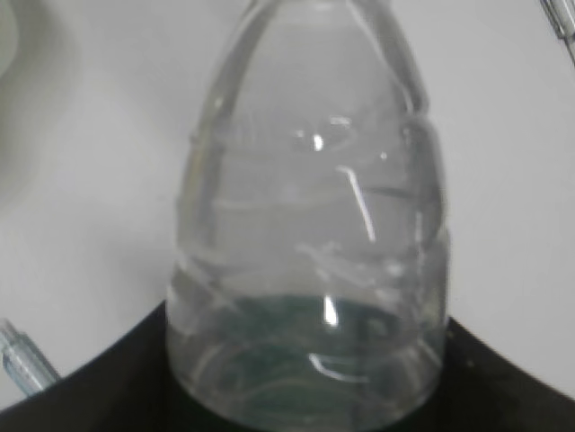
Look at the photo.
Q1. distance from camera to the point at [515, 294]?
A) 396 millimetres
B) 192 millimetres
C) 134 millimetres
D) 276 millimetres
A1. D)

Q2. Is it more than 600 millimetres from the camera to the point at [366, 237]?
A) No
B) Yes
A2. A)

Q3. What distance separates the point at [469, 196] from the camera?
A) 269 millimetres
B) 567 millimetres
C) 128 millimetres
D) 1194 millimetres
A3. A)

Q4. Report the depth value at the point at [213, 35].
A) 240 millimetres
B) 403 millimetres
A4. A)

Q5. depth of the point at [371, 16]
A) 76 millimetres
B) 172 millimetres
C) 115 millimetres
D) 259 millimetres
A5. D)

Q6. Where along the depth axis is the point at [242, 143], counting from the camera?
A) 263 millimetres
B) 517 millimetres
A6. A)

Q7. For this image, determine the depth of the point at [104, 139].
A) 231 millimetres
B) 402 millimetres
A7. A)

